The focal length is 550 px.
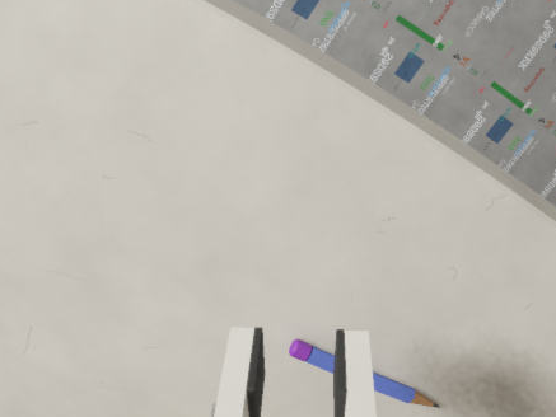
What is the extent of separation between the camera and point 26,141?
22.6cm

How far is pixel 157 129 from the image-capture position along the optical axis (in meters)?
0.218

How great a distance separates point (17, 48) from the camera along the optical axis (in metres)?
0.205

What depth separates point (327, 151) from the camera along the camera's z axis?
21.6 centimetres

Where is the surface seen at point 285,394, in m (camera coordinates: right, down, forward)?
(0.004, 0.102, 0.288)

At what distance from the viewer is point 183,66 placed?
8.02 inches

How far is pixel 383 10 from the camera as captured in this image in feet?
2.921

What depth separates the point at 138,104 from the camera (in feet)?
0.700

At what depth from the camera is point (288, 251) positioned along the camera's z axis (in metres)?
0.241
